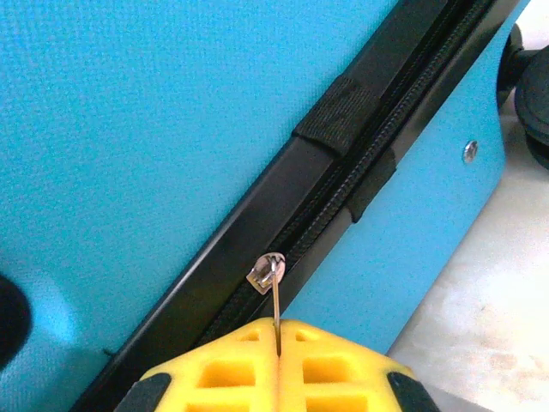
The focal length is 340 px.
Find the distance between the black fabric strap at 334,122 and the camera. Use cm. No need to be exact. The distance from the camera to the black fabric strap at 334,122 is 10 centimeters.
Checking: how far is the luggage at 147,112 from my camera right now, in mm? From where the picture was taken, the luggage at 147,112 is about 74 millimeters away.
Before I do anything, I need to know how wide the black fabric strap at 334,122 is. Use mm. The black fabric strap at 334,122 has a width of 15 millimeters.
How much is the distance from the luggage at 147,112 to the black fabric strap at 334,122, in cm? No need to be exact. The distance of the luggage at 147,112 from the black fabric strap at 334,122 is about 5 centimeters.
